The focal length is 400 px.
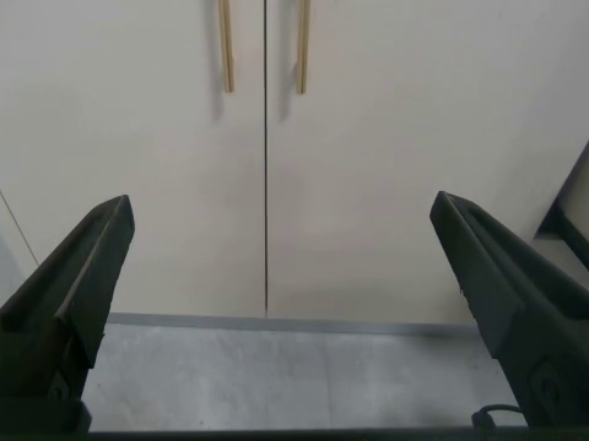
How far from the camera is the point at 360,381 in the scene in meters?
0.79

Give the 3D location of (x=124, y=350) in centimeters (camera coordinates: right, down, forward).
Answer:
(-35.1, 27.1, 79.6)

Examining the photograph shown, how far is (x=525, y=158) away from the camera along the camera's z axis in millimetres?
530

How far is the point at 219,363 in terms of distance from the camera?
0.79 metres

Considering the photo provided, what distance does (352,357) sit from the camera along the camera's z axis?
82.3 cm

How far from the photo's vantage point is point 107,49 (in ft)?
1.41

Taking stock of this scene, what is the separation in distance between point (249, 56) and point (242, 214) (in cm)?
22.2

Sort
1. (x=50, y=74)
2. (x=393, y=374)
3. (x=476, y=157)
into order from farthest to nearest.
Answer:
(x=393, y=374) > (x=476, y=157) > (x=50, y=74)

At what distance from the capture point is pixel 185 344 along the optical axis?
818 mm

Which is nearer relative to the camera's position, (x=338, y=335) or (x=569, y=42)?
(x=569, y=42)

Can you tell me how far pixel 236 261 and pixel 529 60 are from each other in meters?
0.46

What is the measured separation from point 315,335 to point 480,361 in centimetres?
32.9

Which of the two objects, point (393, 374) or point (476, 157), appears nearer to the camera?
point (476, 157)

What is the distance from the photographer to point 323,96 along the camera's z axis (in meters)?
0.47

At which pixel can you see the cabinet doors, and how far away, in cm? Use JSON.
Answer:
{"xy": [274, 123], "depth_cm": 48.8}

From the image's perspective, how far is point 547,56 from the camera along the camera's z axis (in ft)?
1.48

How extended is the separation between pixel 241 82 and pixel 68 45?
196 millimetres

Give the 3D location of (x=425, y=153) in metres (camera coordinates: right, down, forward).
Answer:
(0.163, -0.084, 0.522)
